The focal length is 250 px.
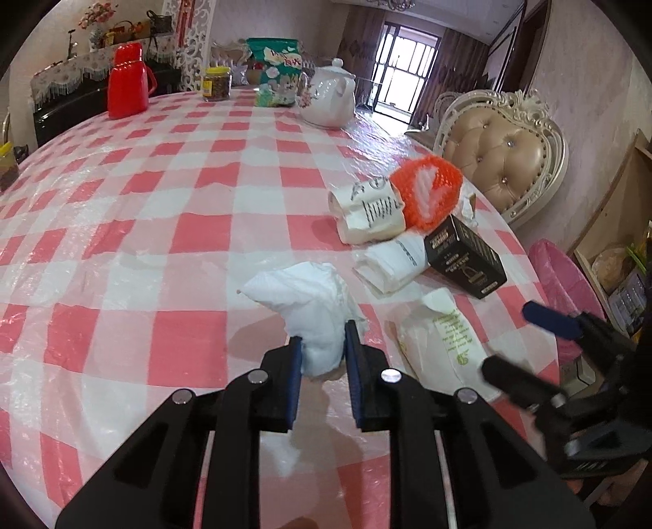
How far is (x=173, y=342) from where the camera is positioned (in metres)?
0.141

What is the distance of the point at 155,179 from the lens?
26.3 centimetres

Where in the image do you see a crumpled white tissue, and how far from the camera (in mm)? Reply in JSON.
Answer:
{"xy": [310, 303], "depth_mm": 108}

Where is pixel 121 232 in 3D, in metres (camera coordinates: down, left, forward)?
(-0.036, 0.209, 0.193)

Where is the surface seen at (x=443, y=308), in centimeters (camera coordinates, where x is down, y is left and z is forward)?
(2.6, -7.6, 14.8)

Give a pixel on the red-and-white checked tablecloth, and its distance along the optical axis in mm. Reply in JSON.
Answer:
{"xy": [163, 228], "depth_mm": 208}

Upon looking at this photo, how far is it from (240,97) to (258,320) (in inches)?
31.67

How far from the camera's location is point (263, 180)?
0.972 feet

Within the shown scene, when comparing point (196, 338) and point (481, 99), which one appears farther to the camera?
point (481, 99)

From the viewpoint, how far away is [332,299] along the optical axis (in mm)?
118

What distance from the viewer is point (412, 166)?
21.4 cm

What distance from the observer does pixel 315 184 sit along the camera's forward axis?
1.026 feet

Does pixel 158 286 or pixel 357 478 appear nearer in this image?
pixel 357 478

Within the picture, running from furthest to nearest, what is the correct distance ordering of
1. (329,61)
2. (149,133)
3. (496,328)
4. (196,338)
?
(329,61), (149,133), (496,328), (196,338)

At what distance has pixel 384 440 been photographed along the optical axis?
0.414 feet

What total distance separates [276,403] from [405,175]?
0.729 ft

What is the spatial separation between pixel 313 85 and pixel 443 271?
47.7 centimetres

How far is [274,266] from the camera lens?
205mm

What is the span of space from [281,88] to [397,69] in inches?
212.73
